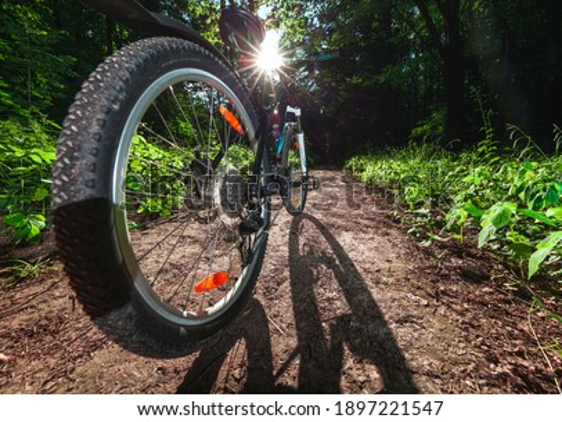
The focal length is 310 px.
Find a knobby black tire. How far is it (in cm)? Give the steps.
Location: (103, 217)
Edge pixels: (130, 46), (139, 353)
Span in pixels = sqrt((139 - 130)**2 + (353 - 46)**2) = 307 px
Real span ~ 67.0 cm
Distance from the camera = focal length * real span / span in pixels = 310 * 67.0 / 307 = 67.7 cm
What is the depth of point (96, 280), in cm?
64.0
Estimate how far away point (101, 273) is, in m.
0.641
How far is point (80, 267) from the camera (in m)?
0.634
